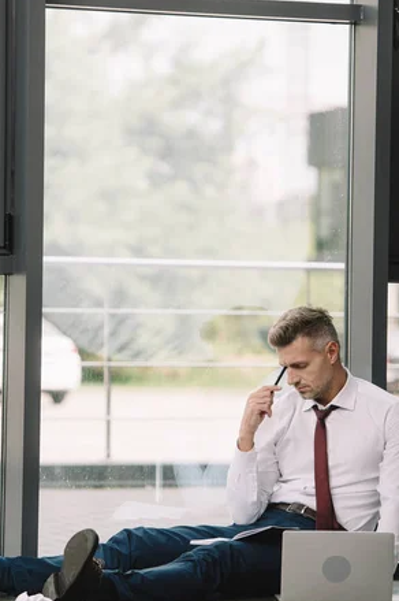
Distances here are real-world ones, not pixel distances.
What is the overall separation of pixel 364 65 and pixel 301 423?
4.45ft

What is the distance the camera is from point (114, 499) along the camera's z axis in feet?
22.6

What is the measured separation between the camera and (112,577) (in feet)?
18.9

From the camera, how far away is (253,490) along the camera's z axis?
6288 millimetres

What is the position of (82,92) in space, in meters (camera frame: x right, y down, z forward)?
(-0.39, -0.70, 6.79)

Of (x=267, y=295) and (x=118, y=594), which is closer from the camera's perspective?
(x=118, y=594)

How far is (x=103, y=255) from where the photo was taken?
6.81m

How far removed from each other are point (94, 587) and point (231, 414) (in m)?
1.53

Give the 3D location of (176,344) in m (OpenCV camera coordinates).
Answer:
(-0.08, 0.15, 6.93)

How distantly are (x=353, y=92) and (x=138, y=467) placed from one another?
1517 millimetres

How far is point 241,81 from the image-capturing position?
6998mm

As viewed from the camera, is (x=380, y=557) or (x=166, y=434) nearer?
(x=380, y=557)

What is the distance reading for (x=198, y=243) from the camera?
696cm

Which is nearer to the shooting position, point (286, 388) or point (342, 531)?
point (342, 531)

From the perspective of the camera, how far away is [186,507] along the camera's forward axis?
6.98 metres

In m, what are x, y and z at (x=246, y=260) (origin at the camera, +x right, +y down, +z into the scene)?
(0.16, -0.14, 7.02)

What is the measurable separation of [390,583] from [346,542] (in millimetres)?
241

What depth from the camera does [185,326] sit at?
694cm

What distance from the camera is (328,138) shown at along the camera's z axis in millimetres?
7124

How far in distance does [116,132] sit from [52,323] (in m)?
0.69

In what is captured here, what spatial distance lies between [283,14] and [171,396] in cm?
137
